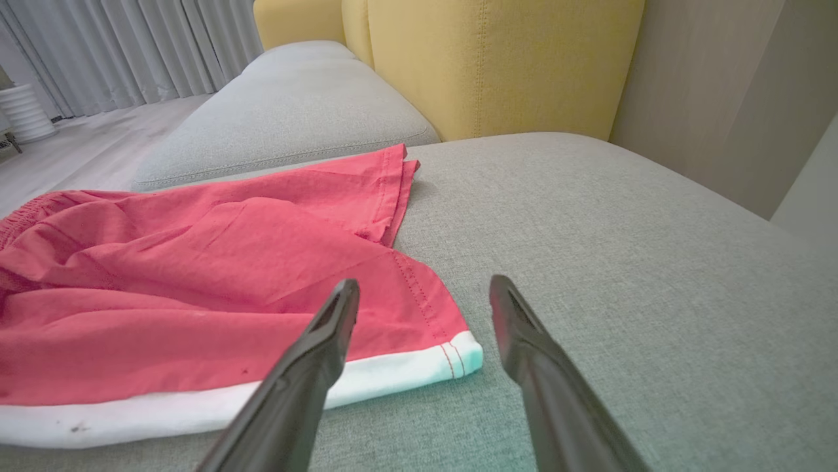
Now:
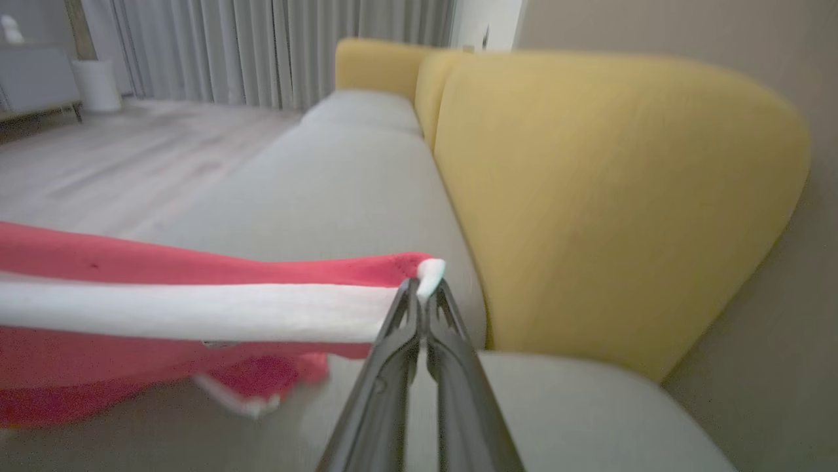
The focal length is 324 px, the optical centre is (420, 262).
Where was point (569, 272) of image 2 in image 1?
[491, 64]
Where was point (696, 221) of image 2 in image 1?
out of view
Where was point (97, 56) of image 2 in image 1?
[13, 84]
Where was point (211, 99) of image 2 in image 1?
[142, 100]
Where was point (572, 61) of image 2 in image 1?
out of view
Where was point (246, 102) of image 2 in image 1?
[178, 94]
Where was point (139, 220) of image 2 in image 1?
hidden
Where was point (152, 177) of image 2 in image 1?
[112, 174]
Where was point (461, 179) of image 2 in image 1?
[401, 66]
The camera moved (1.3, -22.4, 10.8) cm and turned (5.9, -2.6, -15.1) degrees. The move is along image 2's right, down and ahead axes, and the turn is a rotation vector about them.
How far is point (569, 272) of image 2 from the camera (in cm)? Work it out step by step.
Same point in image 1: (491, 64)
Lens distortion: small
Corrected for the turn = (491, 64) rotated by (-5.9, 2.6, 15.1) degrees = (546, 130)
Parallax in y = 130 − 272 = -142 px
Pixels from centre = 130 − 262 = -132 px
Depth = (focal length × move down − pixels from centre × move ahead) / parallax = (324 × (-22.4) − (-132) × 10.8) / (-142) = (-7257.6 − (-1425.6)) / (-142) = -5832 / (-142) = 41.1 cm
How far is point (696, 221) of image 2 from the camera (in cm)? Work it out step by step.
Same point in image 1: out of view, so can't triangulate
Depth by eye ≈ 35.7 cm
